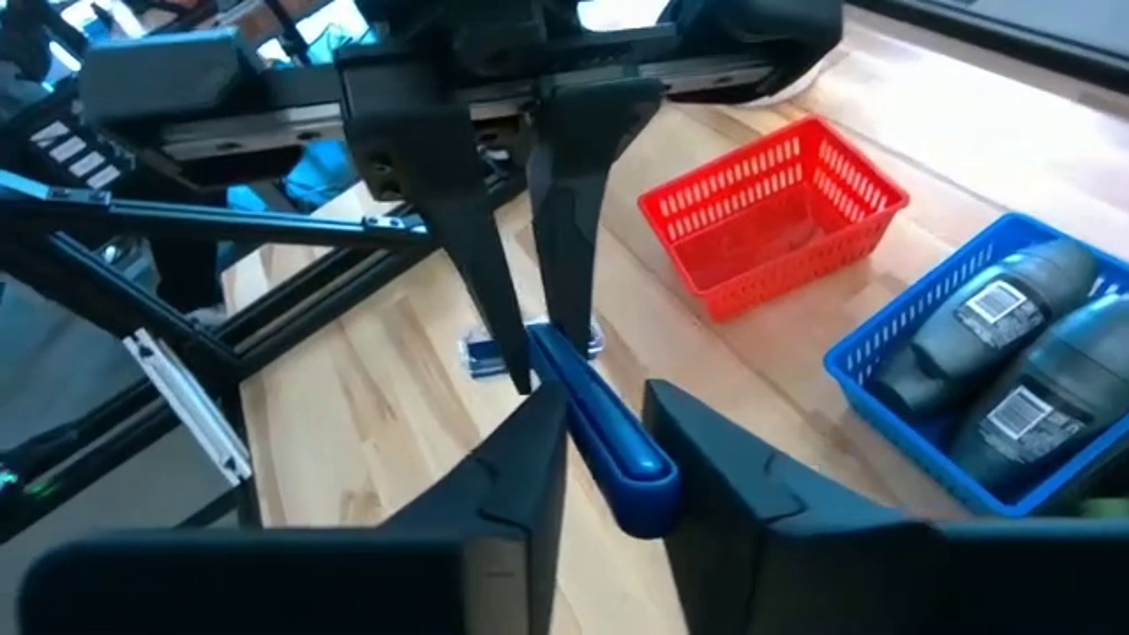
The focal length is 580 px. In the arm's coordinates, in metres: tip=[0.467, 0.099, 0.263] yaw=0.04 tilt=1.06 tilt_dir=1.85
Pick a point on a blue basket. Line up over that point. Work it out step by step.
Blue basket: at (865, 360)
Where the gripper would land: (617, 414)
Error right in the picture: about 0.085 m
Error up in the picture: about 0.133 m
Picture right, in the arm's axes = (cos(yaw), sin(yaw)) = (cos(0.04), sin(0.04)) = (0.999, 0.040)
Picture up, in the arm's axes = (-sin(yaw), cos(yaw)) = (-0.040, 0.999)
Move = error right * picture right + error up * picture up = 0.085 * (0.999, 0.040) + 0.133 * (-0.040, 0.999) = (0.080, 0.136) m
Goal = tip + move = (0.467, 0.099) + (0.080, 0.136) = (0.547, 0.235) m
Length of the move = sqrt(0.080^2 + 0.136^2) = 0.158 m
Already lined up (within 0.02 m)? 0.158 >= 0.02, so no
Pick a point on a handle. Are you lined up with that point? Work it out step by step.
Handle: at (618, 448)
Where the gripper would land: (617, 414)
Error right in the picture: about 0.005 m
Error up in the picture: about -0.015 m
Picture right, in the arm's axes = (cos(yaw), sin(yaw)) = (cos(0.04), sin(0.04)) = (0.999, 0.040)
Picture up, in the arm's axes = (-sin(yaw), cos(yaw)) = (-0.040, 0.999)
Move = error right * picture right + error up * picture up = 0.005 * (0.999, 0.040) + (-0.015) * (-0.040, 0.999) = (0.006, -0.015) m
Goal = tip + move = (0.467, 0.099) + (0.006, -0.015) = (0.473, 0.084) m
Length of the move = sqrt(0.006^2 + (-0.015)^2) = 0.016 m
Lined up (within 0.02 m)? 0.016 < 0.02, so yes
